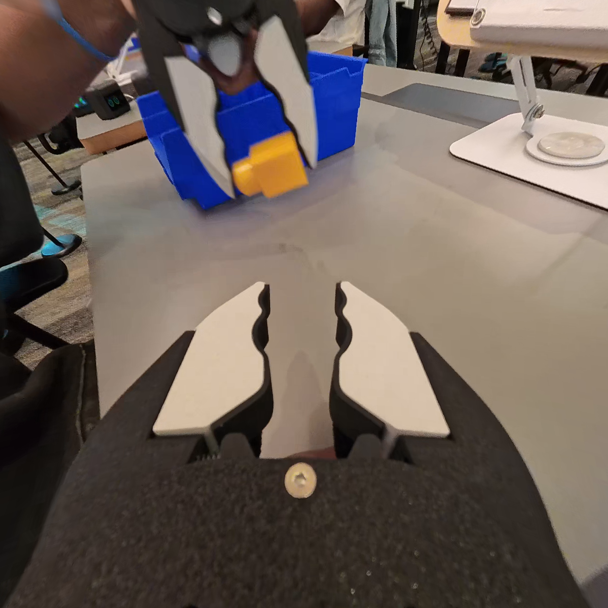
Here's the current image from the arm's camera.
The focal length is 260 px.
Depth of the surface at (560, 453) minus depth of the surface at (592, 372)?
-0.023 meters.
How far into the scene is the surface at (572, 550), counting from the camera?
0.124 meters.
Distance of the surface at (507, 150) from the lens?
0.336 meters.
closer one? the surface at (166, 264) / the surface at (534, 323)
The surface at (534, 323).
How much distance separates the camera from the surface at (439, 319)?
0.209 meters.
